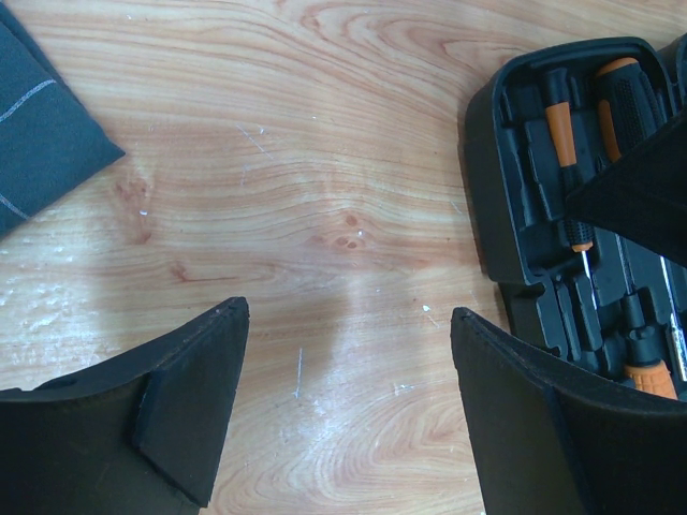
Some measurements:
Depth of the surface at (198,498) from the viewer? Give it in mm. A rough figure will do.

The surface at (198,498) sits about 105 mm away.

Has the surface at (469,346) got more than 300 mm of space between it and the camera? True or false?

false

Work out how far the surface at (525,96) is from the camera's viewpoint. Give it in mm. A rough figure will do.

It's roughly 212 mm from the lens.

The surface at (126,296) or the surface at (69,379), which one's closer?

The closer one is the surface at (69,379).

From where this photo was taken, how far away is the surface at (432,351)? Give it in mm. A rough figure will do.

Depth: 211 mm.

